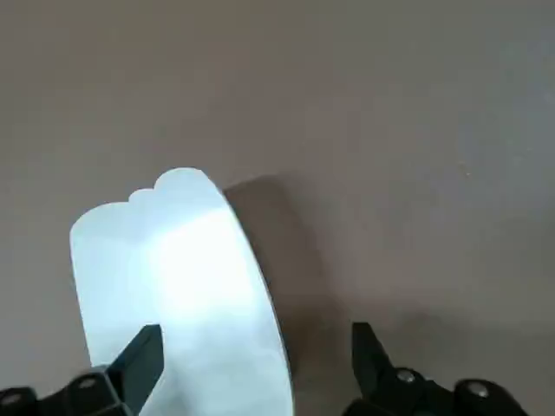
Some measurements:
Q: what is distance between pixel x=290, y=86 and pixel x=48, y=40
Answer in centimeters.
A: About 22.1 cm apart.
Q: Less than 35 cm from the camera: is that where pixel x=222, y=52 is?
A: Yes.
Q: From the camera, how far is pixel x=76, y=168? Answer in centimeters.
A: Roughly 25.3 cm from the viewpoint.
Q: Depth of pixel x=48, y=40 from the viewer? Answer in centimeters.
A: I'd estimate 27.4 cm.
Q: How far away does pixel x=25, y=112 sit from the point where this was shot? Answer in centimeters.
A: Its depth is about 27.8 cm.
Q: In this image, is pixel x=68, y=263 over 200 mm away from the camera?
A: Yes.
